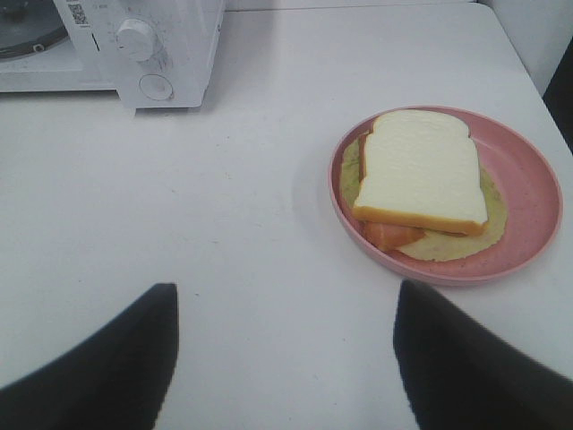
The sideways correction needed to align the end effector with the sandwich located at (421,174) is 4.9 inches right.
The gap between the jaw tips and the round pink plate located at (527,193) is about 15.2 inches.
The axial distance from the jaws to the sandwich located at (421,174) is 10.7 inches.
